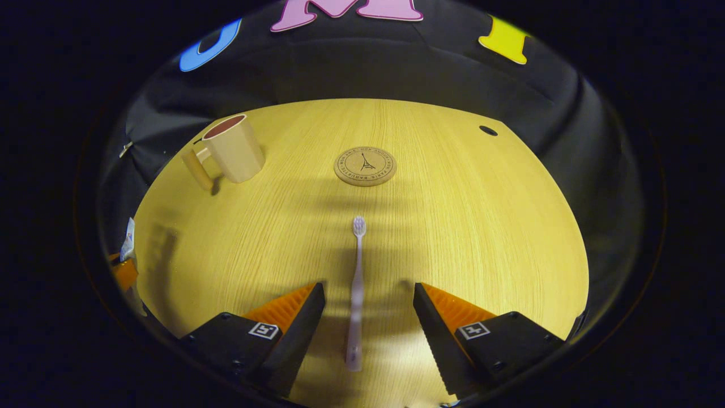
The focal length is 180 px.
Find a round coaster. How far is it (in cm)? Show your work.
Position in the image: (366, 166)
Edges: (334, 166), (396, 166)
Apparent size = 396 - 334 = 62 px
True size ≈ 9.3 cm
Depth = focal length × true size / apparent size = 180 × 9.3 / 62 = 27.0 cm
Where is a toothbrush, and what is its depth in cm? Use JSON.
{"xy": [355, 299], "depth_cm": 15.1}
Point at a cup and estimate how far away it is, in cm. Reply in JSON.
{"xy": [227, 139], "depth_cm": 18.7}
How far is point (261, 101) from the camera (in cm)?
44.3
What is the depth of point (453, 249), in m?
0.184
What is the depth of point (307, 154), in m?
0.288
